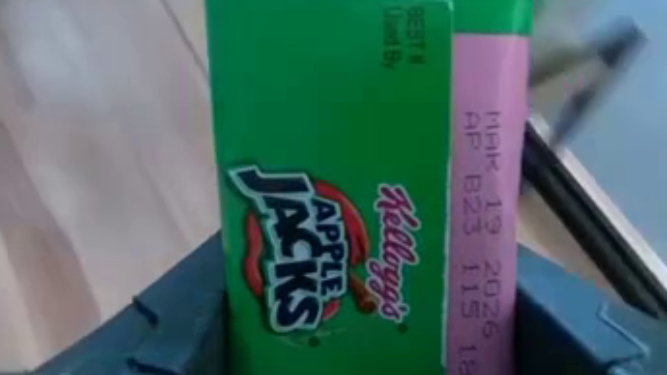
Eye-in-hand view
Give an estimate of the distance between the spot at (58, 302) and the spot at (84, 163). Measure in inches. 4.1 inches
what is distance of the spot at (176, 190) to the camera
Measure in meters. 0.461 meters
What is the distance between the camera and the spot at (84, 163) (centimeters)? 46.4 centimeters
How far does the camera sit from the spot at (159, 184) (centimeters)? 46.2 centimeters
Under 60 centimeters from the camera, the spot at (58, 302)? yep
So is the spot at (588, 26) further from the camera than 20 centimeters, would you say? yep
